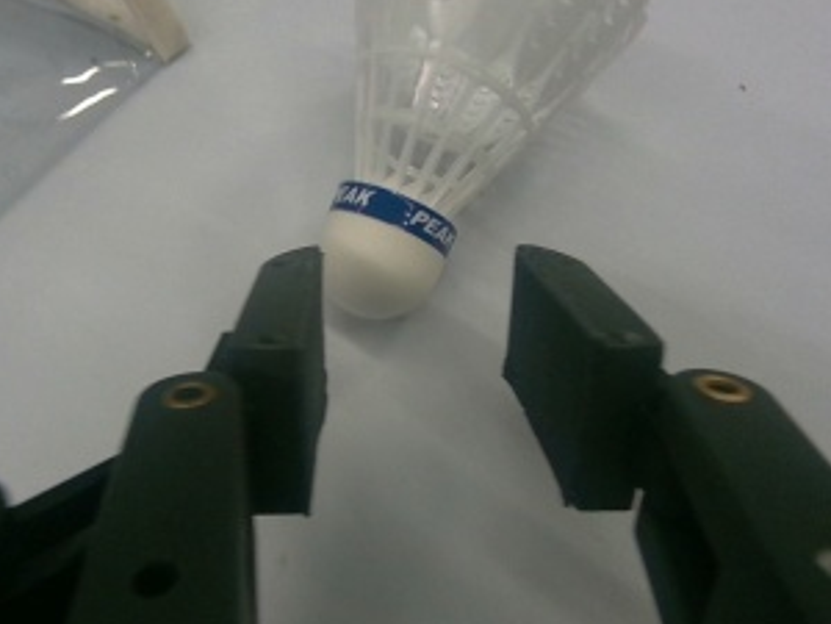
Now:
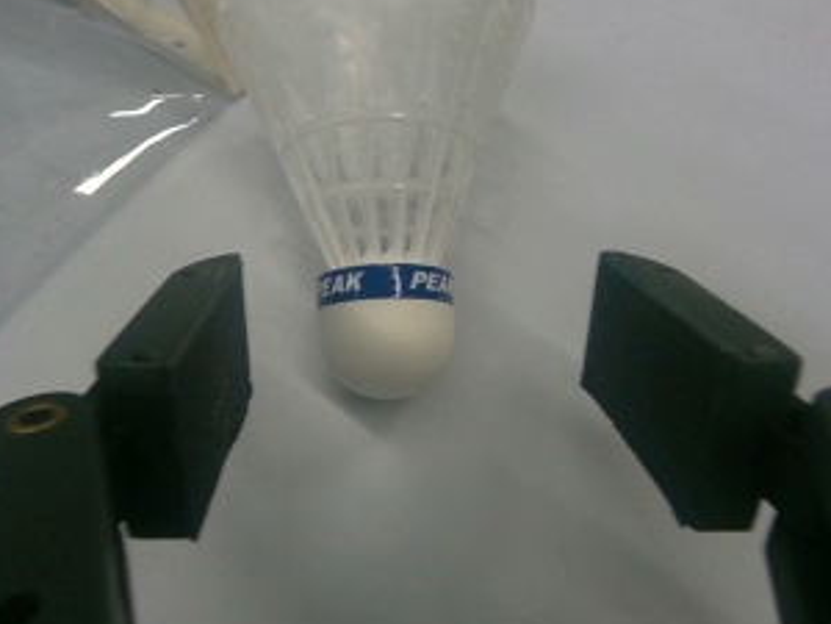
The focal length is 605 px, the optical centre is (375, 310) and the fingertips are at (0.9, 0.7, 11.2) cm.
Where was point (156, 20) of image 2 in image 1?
out of view
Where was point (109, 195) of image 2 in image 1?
[49, 151]
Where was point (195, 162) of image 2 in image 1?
[129, 120]
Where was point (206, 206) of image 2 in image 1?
[135, 157]
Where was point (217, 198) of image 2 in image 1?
[145, 150]
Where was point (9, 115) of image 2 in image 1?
out of view
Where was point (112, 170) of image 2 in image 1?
[51, 130]
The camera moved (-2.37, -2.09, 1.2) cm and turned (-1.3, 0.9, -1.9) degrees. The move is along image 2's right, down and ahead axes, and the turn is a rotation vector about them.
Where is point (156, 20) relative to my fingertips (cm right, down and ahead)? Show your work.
In image 1: out of view, so can't triangulate
Depth ~ 15.9 cm
Right of the camera = (x - centre x) * depth / focal length = (156 - 375) * 15.9 / 605 = -5.8 cm
Down from the camera = (y - centre y) * depth / focal length = (20 - 310) * 15.9 / 605 = -7.6 cm
From the fingertips = (right, down, depth) - fingertips = (-5.8, -7.6, 15.9) - (0.9, 0.7, 11.2) = (-6.7, -8.3, 4.7) cm
Between the fingers? no
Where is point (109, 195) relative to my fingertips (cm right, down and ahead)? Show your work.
In image 1: (49, 151)
Lens distortion: small
Corrected for the turn = (49, 151) rotated by (1.3, -0.9, 1.9) degrees = (40, 124)
Parallax in y = 124 - 195 = -71 px
Pixels from centre = 124 - 310 = -186 px
Depth = (focal length * move down - pixels from centre * move ahead) / parallax = (605 * (-2.09) - (-186) * 1.2) / (-71) = (-1264.45 - (-223.2)) / (-71) = -1041.25 / (-71) = 14.7 cm
Right of the camera = (x - centre x) * depth / focal length = (109 - 375) * 14.7 / 605 = -6.5 cm
Down from the camera = (y - centre y) * depth / focal length = (195 - 310) * 14.7 / 605 = -2.8 cm
From the fingertips = (right, down, depth) - fingertips = (-6.5, -2.8, 14.7) - (0.9, 0.7, 11.2) = (-7.4, -3.5, 3.5) cm
Between the fingers? no
